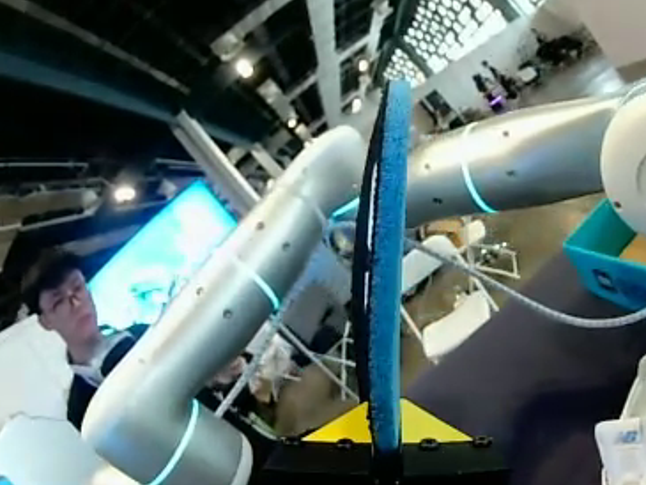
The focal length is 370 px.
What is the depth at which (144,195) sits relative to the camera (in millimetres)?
6717

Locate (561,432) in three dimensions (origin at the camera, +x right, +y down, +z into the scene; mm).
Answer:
(384, 316, 463)

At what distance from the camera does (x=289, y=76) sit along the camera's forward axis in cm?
761.1

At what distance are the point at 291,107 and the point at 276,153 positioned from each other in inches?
41.82

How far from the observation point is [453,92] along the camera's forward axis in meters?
7.02

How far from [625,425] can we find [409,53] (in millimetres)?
8240

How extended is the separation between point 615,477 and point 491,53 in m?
8.19

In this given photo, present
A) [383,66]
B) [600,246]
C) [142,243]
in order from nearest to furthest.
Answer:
[600,246] → [142,243] → [383,66]

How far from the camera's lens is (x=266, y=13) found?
5458mm

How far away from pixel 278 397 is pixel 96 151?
5146 mm

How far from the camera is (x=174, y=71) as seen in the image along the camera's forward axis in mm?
5921

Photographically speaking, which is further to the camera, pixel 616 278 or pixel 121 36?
pixel 121 36

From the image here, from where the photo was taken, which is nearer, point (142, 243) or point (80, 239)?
point (142, 243)

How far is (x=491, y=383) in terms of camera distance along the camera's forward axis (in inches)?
28.20

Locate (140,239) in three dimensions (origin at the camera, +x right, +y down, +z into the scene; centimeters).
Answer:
(-95.1, -2.6, 177.3)

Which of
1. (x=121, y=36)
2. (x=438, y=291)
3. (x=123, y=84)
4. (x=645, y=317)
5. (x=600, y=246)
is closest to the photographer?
(x=645, y=317)

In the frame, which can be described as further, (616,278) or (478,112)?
(478,112)

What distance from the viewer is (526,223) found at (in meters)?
3.10

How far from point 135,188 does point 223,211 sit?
5.74 meters

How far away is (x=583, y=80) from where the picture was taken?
4755 mm

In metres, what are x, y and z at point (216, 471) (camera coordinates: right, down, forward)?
(-0.115, 0.221, 0.309)

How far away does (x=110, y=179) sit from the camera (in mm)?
6212

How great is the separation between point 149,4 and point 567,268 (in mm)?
5668
